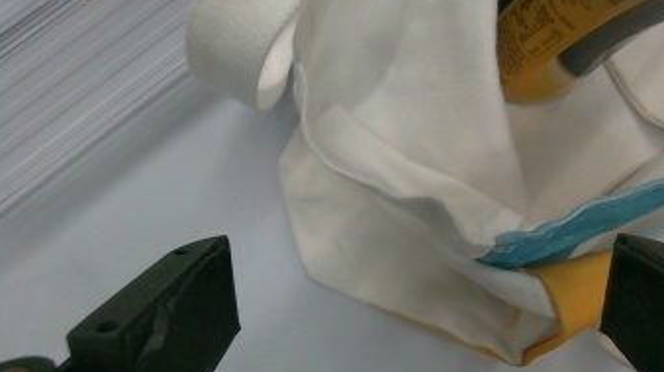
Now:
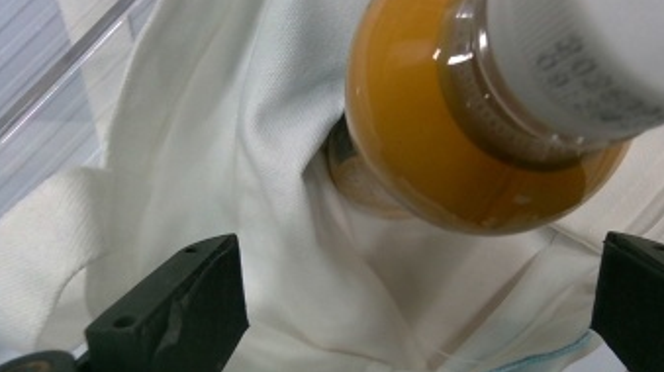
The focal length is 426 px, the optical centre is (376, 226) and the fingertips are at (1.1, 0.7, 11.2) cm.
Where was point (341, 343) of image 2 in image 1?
[484, 178]
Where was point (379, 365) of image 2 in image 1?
[511, 212]
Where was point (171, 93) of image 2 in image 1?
out of view
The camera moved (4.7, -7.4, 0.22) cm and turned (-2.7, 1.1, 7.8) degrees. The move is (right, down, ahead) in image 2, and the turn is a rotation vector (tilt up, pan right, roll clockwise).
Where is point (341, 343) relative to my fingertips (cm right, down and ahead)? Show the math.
In image 1: (484, 178)
Lens distortion: small
Corrected for the turn = (484, 178) rotated by (2.7, -1.1, -7.8) degrees = (467, 144)
Shift in y = 144 - 343 = -199 px
Pixels from centre = 144 - 226 = -82 px
Depth = (focal length × move down - pixels from centre × move ahead) / shift = (426 × (-7.4) - (-82) × 0.22) / (-199) = (-3152.4 - (-18.04)) / (-199) = -3134.36 / (-199) = 15.8 cm
Right of the camera = (x - centre x) × depth / focal length = (341 - 376) × 15.8 / 426 = -1.3 cm
Down from the camera = (y - centre y) × depth / focal length = (343 - 226) × 15.8 / 426 = 4.3 cm
Offset = (right, down, depth) - fingertips = (-1.3, 4.3, 15.8) - (1.1, 0.7, 11.2) = (-2.4, 3.6, 4.6) cm
Between the fingers? no
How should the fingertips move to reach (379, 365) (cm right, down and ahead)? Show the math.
In image 1: (511, 212)
Lens distortion: small
Corrected for the turn = (511, 212) rotated by (2.7, -1.1, -7.8) degrees = (498, 174)
Shift in y = 174 - 365 = -191 px
Pixels from centre = 174 - 226 = -52 px
Depth = (focal length × move down - pixels from centre × move ahead) / shift = (426 × (-7.4) - (-52) × 0.22) / (-191) = (-3152.4 - (-11.44)) / (-191) = -3140.96 / (-191) = 16.4 cm
Right of the camera = (x - centre x) × depth / focal length = (379 - 376) × 16.4 / 426 = 0.1 cm
Down from the camera = (y - centre y) × depth / focal length = (365 - 226) × 16.4 / 426 = 5.4 cm
Offset = (right, down, depth) - fingertips = (0.1, 5.4, 16.4) - (1.1, 0.7, 11.2) = (-1.0, 4.7, 5.2) cm
Between the fingers? no
